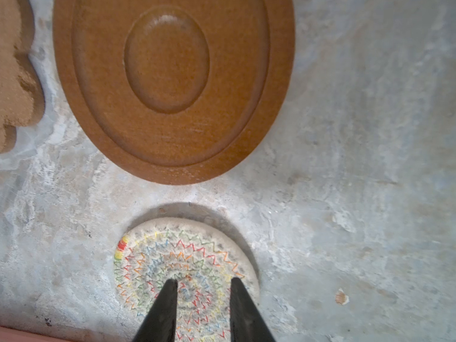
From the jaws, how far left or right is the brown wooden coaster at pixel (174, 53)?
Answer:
The left/right gap between the gripper fingers and the brown wooden coaster at pixel (174, 53) measures 0.010 m to the left.
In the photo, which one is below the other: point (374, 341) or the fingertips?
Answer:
In the photo, point (374, 341) is below the fingertips.
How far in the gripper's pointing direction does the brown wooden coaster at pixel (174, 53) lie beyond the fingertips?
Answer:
To be level with the brown wooden coaster at pixel (174, 53), the gripper must still advance 0.045 m.
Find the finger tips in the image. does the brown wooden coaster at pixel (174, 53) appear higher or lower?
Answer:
In the image, the brown wooden coaster at pixel (174, 53) appears higher than the finger tips.
